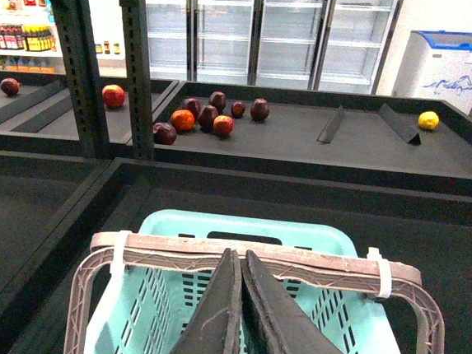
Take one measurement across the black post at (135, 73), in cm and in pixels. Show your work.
Real size ≈ 5.1 cm
Edge pixels: (127, 74), (149, 72)
Size in pixels = √((149 − 127)² + (74 − 72)²) = 22 px
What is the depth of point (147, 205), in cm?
82.5
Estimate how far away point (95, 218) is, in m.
0.737
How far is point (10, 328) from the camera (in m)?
0.490
